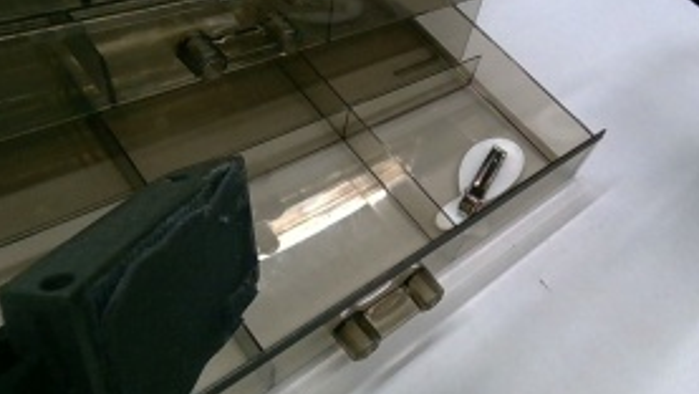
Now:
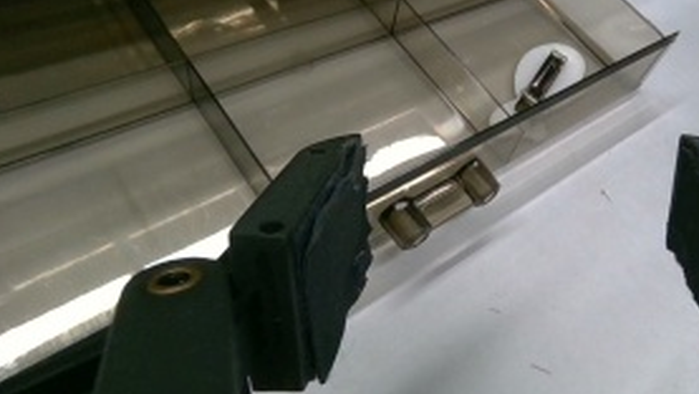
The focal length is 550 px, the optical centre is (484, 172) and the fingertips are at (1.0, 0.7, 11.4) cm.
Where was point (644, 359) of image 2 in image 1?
out of view
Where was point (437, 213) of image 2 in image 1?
[386, 322]
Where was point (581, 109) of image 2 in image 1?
[521, 203]
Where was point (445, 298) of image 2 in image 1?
out of view
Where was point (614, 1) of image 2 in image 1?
[545, 98]
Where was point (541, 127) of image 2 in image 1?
[484, 225]
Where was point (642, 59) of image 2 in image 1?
[576, 156]
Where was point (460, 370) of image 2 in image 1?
out of view
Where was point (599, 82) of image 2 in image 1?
[537, 182]
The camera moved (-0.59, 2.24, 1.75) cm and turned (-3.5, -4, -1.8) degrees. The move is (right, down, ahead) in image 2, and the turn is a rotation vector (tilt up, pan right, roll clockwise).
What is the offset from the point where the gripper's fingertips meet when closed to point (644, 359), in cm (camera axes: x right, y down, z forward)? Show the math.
Match in image 1: out of view, so can't triangulate
Estimated depth ~ 15.6 cm
Right of the camera = (x - centre x) * depth / focal length = (644 - 484) * 15.6 / 550 = 4.5 cm
Down from the camera = (y - centre y) * depth / focal length = (359 - 172) * 15.6 / 550 = 5.3 cm
Offset = (right, down, depth) - fingertips = (4.5, 5.3, 15.6) - (1.0, 0.7, 11.4) = (3.5, 4.6, 4.2) cm
Between the fingers? no
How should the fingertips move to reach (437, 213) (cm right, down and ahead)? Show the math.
Match in image 1: (386, 322)
Lens distortion: small
With the camera's turn undone = (386, 322) rotated by (3.5, 4, 1.8) degrees = (422, 283)
Shift in y = 283 - 213 = 70 px
Pixels from centre = 283 - 172 = 111 px
Depth = (focal length * move down - pixels from centre * move ahead) / shift = (550 * 2.24 - 111 * 1.75) / 70 = (1232 - 194.25) / 70 = 1037.75 / 70 = 14.8 cm
Right of the camera = (x - centre x) * depth / focal length = (437 - 484) * 14.8 / 550 = -1.3 cm
Down from the camera = (y - centre y) * depth / focal length = (213 - 172) * 14.8 / 550 = 1.1 cm
Offset = (right, down, depth) - fingertips = (-1.3, 1.1, 14.8) - (1.0, 0.7, 11.4) = (-2.3, 0.4, 3.4) cm
Between the fingers? no
